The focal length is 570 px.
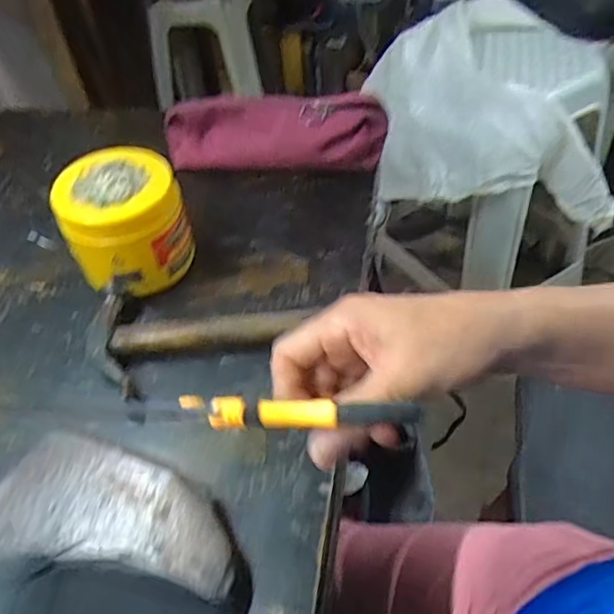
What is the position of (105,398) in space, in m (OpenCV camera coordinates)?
(-0.148, 0.067, 0.421)

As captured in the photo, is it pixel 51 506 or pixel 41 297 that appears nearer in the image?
pixel 51 506

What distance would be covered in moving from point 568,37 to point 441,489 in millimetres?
872

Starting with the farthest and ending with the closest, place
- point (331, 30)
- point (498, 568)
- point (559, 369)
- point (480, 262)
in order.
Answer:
point (331, 30), point (480, 262), point (498, 568), point (559, 369)

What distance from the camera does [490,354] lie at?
27.6 centimetres

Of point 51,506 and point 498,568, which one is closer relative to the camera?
point 51,506

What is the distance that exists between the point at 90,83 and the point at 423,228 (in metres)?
1.503

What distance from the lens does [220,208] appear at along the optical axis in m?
0.558

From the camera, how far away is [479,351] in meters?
0.275

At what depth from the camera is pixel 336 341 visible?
11.68 inches

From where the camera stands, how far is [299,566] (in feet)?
1.085

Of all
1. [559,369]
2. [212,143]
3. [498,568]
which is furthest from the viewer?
[212,143]

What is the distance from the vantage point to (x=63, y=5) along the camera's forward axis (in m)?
2.094

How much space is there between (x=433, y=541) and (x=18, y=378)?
0.378m

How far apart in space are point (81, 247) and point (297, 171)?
0.235 metres

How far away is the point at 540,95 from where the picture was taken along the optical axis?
920 millimetres

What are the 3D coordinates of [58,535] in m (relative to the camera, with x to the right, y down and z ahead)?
(-0.144, 0.132, 0.331)

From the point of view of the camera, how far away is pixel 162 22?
1.569m

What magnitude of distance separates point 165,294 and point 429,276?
915 mm

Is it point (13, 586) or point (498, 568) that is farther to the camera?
point (498, 568)

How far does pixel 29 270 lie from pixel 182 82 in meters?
1.455

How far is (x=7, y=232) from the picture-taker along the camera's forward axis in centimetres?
57.3

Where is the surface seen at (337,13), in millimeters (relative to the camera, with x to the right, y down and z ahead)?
(121, -1168, 2281)
